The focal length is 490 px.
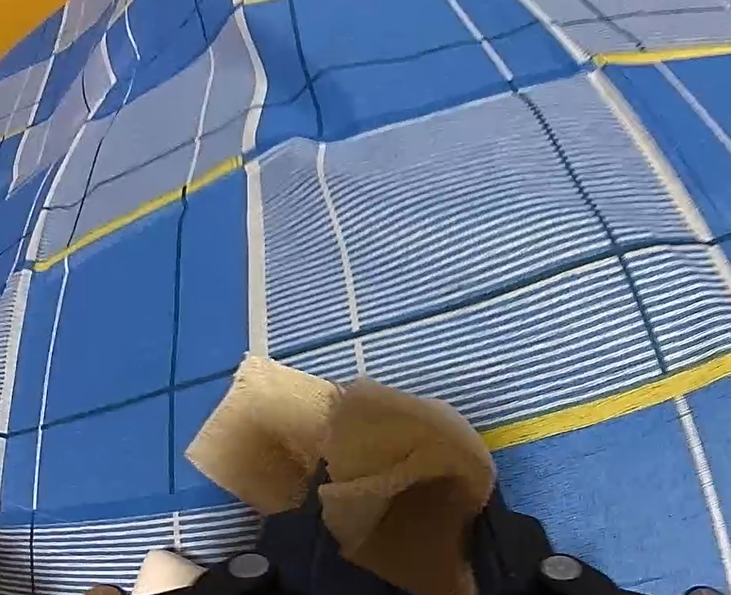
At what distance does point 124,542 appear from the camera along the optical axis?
15.8cm

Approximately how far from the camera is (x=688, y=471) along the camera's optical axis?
11.2 centimetres

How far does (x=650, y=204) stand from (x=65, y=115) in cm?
53.4

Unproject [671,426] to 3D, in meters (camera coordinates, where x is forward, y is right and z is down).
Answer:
(0.120, 0.089, 0.036)

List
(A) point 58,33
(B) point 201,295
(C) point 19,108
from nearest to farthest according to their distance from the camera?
(B) point 201,295 → (C) point 19,108 → (A) point 58,33

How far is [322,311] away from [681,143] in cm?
16.2

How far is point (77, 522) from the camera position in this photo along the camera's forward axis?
0.169m

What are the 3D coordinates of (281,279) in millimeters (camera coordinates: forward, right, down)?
(193, -33, -7)

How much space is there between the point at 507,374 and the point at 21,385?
25.1 cm

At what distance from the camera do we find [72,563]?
159 millimetres

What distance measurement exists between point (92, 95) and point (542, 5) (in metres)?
0.405

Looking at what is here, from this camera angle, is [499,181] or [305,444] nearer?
[305,444]

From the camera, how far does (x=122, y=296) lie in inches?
8.80

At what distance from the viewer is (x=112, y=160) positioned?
0.971 feet

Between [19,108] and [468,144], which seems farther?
[19,108]

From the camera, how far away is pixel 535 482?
0.414 ft

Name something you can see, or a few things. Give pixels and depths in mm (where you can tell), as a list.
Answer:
- bedsheet (486,144): 193 mm
- beige cloth (326,449)

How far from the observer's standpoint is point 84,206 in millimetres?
279
